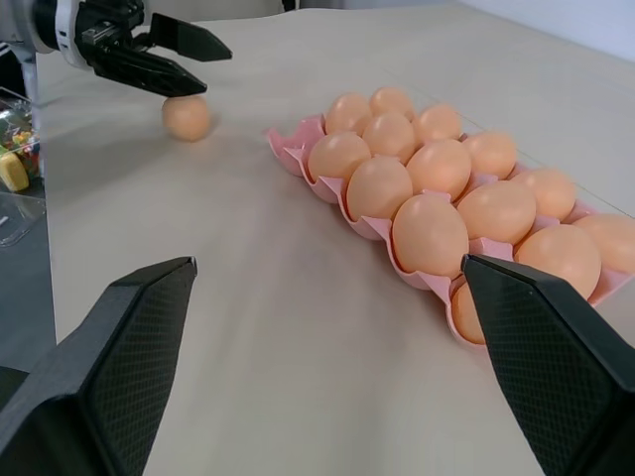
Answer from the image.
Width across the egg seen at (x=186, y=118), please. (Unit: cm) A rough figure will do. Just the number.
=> 4
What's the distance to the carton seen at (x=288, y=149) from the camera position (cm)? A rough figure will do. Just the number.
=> 29
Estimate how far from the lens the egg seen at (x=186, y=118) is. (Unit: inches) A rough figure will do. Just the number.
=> 13
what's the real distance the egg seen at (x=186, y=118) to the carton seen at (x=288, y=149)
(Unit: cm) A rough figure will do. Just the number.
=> 10
